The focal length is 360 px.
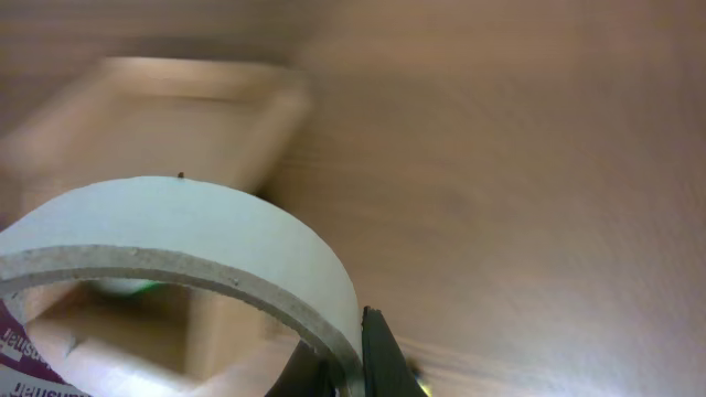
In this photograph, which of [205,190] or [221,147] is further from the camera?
[221,147]

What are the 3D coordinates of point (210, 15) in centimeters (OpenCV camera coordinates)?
(-14.8, -19.2, 37.7)

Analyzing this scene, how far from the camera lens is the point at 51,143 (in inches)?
12.59

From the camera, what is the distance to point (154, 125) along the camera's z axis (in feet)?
1.136

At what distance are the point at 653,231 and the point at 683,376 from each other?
0.107 metres

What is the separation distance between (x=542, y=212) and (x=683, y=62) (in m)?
0.143

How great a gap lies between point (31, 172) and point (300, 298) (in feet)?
1.215

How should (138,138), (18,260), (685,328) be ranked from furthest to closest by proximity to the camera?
1. (138,138)
2. (685,328)
3. (18,260)

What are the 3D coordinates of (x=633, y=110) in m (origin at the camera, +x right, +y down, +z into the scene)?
(0.213, -0.065, 0.266)

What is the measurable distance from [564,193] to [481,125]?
3.31 inches

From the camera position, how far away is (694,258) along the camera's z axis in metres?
0.256

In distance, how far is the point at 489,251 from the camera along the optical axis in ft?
0.974

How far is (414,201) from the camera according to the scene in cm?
31.5

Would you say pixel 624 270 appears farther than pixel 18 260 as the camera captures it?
Yes

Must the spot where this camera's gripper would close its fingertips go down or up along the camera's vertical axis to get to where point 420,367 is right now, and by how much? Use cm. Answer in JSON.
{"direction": "down", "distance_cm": 11.6}

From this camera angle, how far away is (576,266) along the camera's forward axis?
27.8 centimetres

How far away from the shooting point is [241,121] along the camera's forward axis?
329 millimetres

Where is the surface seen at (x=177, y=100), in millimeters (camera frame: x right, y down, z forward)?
(-177, -99, 365)

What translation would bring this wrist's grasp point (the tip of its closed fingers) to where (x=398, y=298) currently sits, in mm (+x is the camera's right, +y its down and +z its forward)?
(44, 55, 224)

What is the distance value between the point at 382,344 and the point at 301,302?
0.062 feet

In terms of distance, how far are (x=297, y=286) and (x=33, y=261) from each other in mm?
46

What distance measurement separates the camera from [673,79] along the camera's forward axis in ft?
0.850

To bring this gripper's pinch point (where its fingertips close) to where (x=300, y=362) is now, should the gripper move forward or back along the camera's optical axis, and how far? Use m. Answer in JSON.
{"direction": "back", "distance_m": 0.029}

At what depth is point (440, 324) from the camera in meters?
0.309

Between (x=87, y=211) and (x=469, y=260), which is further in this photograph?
(x=469, y=260)

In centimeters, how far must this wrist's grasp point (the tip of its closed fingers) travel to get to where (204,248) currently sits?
4.8

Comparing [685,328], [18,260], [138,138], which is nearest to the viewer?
[18,260]
